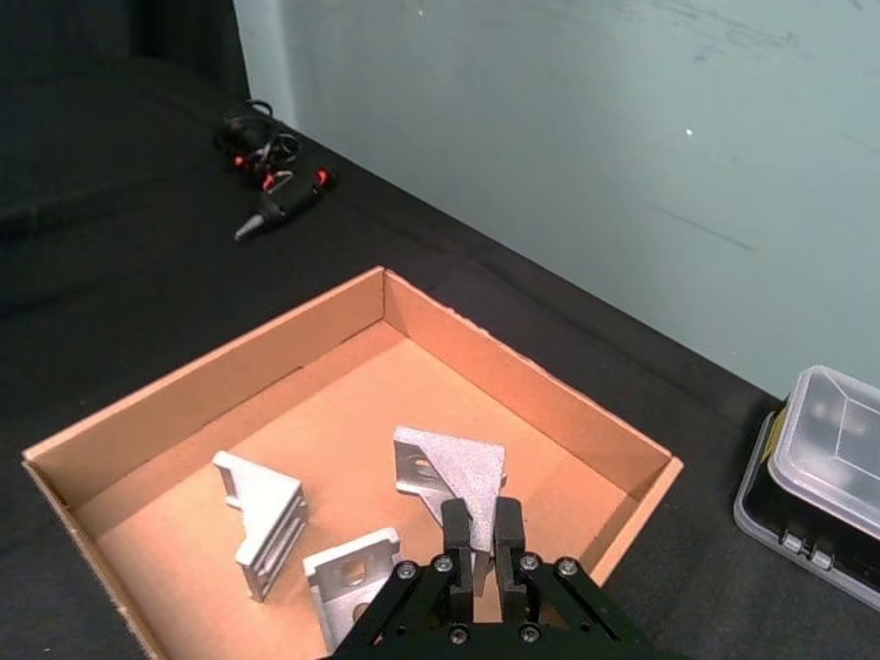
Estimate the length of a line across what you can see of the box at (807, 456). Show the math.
Physical size ≈ 10.0 cm
Opposite edges: (807, 370), (807, 568)
Size in the image = 568 - 370 = 198 px
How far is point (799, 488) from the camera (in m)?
0.237
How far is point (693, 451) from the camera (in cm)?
30.4
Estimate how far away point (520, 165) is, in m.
0.725
